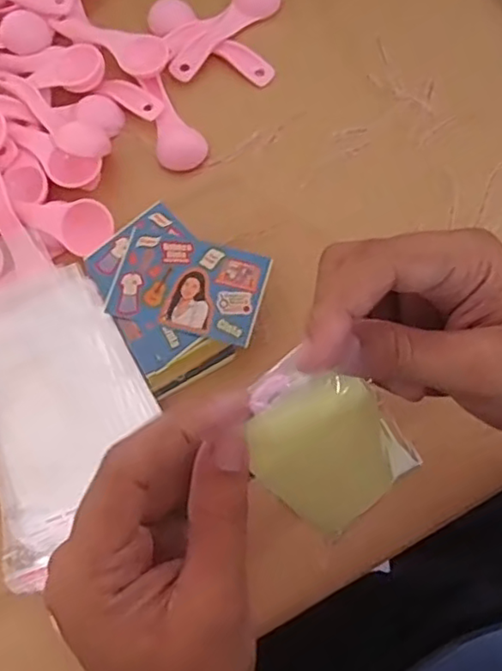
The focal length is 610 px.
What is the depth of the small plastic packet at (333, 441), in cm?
27.1
